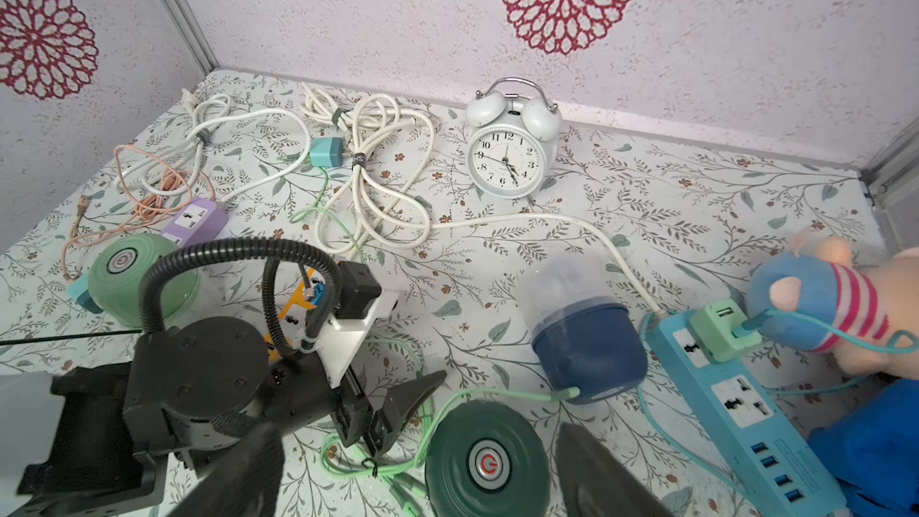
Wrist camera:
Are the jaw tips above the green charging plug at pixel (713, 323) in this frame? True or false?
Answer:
false
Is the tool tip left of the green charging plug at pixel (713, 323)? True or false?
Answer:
true
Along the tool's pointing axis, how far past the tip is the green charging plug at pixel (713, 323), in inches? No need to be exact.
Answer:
about 7 inches
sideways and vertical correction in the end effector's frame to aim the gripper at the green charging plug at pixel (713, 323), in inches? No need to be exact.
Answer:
10 inches to the right; 4 inches down
